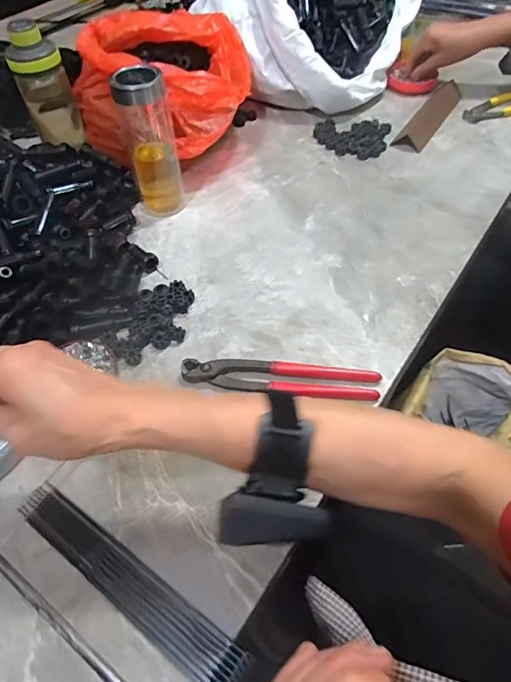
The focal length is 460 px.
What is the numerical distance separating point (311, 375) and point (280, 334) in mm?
65

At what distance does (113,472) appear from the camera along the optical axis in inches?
16.56

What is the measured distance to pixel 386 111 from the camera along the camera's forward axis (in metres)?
0.80

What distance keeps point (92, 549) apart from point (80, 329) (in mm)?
226

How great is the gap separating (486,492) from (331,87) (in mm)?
689

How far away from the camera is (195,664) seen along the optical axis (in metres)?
0.33

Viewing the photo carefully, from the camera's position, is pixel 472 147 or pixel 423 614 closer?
pixel 423 614

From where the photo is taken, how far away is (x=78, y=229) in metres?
0.57

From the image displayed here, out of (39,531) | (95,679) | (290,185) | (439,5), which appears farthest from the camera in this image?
(439,5)

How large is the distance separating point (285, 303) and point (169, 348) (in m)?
0.14

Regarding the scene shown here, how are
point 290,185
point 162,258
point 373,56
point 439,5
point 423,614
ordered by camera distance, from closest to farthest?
point 423,614
point 162,258
point 290,185
point 373,56
point 439,5

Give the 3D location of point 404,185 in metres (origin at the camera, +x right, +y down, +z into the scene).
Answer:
(0.220, -0.230, 0.673)

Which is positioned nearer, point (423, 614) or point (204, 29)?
point (423, 614)

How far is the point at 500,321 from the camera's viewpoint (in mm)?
718

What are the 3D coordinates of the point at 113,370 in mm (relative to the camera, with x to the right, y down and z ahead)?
(-152, 31, 487)

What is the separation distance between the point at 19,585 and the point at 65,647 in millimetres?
63

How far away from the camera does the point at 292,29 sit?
2.287 ft

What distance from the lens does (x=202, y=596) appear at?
0.36 metres

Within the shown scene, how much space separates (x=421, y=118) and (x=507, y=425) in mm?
503

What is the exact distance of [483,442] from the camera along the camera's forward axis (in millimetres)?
292

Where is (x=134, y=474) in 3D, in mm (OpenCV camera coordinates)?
(-112, 123, 420)

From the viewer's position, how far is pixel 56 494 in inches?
16.08
